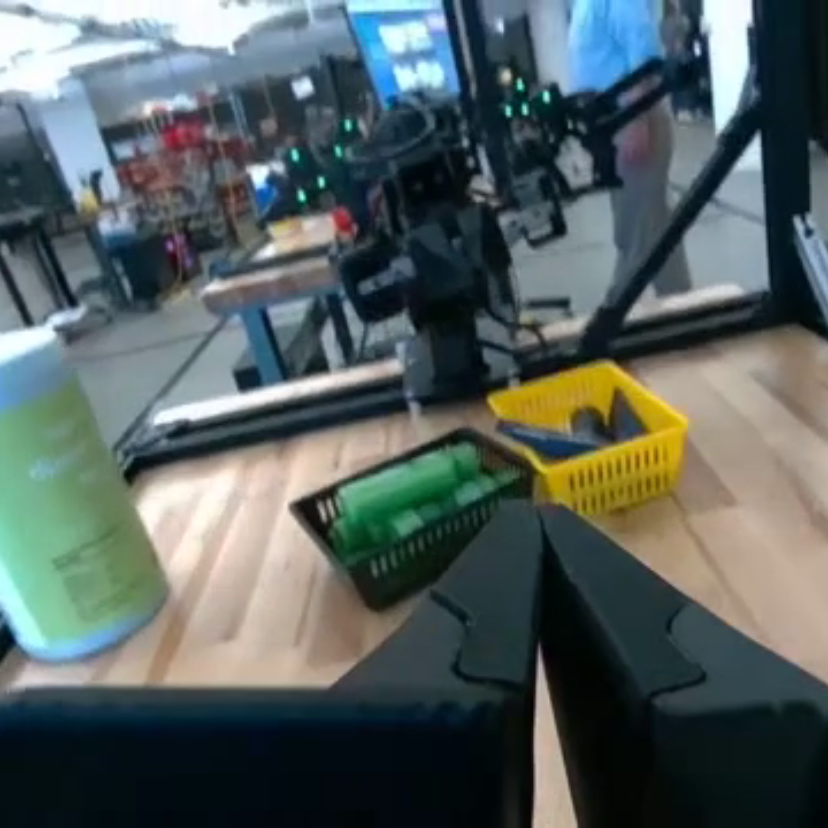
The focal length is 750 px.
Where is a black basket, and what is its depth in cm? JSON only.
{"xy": [403, 564], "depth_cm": 48.3}
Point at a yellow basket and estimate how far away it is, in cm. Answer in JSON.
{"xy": [612, 479], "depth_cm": 52.3}
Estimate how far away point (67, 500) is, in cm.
48.6
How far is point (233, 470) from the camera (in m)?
0.765
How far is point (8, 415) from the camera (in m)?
0.454
